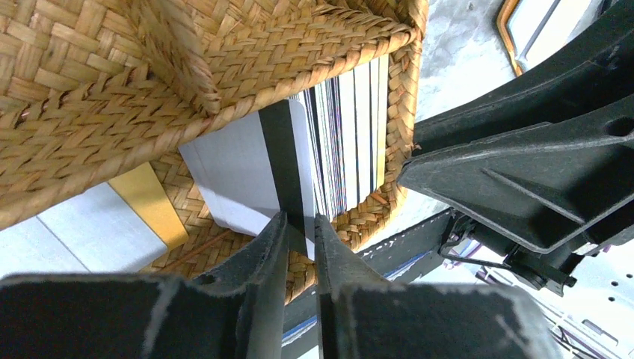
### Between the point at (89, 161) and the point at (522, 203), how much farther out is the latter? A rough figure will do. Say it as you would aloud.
three inches

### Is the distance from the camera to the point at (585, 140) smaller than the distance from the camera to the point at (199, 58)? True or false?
false

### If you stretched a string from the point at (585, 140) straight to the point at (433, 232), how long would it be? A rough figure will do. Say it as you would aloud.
thirteen inches

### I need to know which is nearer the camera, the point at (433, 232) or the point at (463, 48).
the point at (463, 48)

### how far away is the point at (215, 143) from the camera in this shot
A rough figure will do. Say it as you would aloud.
five inches

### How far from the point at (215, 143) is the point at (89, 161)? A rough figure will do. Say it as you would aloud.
two inches

